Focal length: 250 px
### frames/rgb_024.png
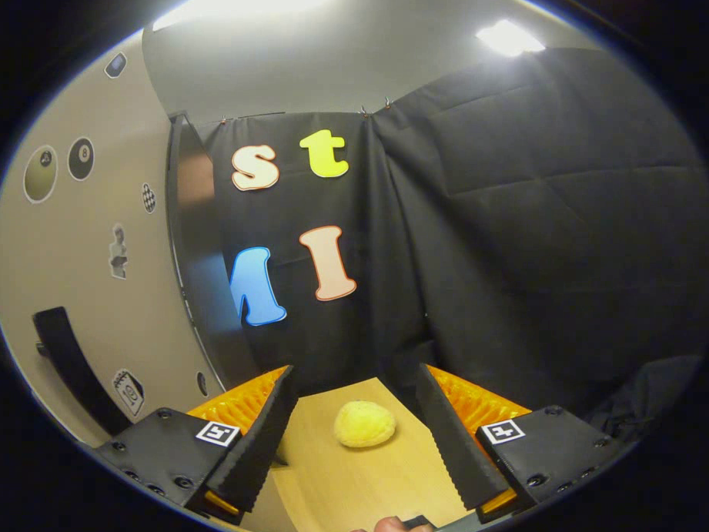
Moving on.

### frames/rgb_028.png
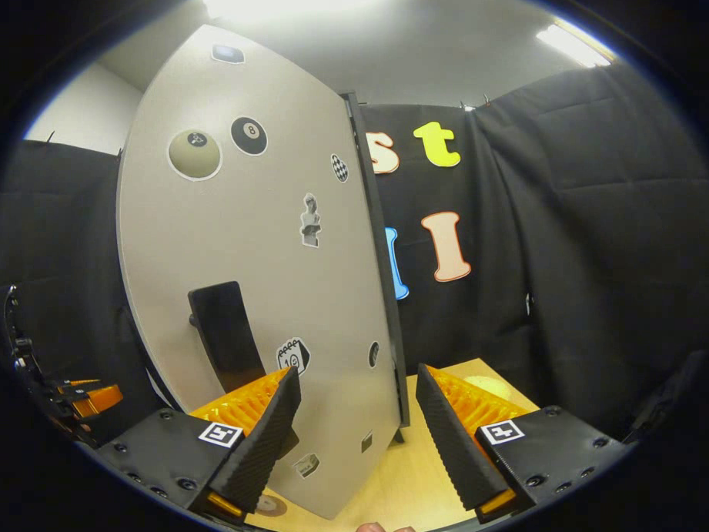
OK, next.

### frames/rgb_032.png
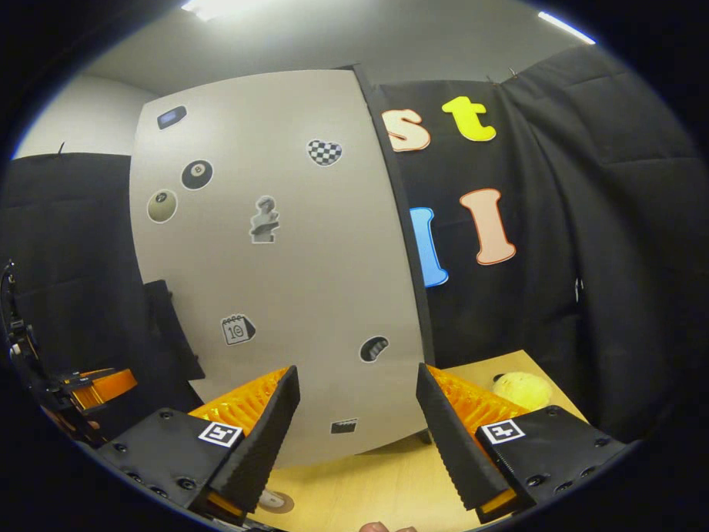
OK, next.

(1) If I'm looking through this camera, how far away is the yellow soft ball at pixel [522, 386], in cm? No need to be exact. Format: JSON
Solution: {"estimate_cm": 43}
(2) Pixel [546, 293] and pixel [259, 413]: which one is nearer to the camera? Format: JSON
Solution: {"estimate": "pixel [259, 413]"}
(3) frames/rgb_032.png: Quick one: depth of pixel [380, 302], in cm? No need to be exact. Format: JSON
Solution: {"estimate_cm": 33}
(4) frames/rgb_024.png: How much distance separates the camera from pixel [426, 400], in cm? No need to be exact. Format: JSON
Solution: {"estimate_cm": 12}
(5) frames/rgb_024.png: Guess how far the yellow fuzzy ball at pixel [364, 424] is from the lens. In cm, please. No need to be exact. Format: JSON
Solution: {"estimate_cm": 49}
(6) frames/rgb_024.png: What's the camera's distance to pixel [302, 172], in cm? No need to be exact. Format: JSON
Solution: {"estimate_cm": 95}
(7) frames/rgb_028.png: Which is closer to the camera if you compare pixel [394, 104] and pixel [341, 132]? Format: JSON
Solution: {"estimate": "pixel [341, 132]"}
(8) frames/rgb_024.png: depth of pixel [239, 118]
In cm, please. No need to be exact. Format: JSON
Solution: {"estimate_cm": 84}
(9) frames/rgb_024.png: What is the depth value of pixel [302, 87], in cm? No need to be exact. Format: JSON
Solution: {"estimate_cm": 98}
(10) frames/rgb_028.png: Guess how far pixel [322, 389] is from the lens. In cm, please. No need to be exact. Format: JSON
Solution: {"estimate_cm": 23}
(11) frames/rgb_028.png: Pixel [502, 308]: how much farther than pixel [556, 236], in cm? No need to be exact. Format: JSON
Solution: {"estimate_cm": 23}
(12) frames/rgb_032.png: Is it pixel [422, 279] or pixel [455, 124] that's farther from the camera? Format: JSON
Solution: {"estimate": "pixel [455, 124]"}
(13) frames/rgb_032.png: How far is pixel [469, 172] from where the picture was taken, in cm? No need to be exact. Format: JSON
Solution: {"estimate_cm": 81}
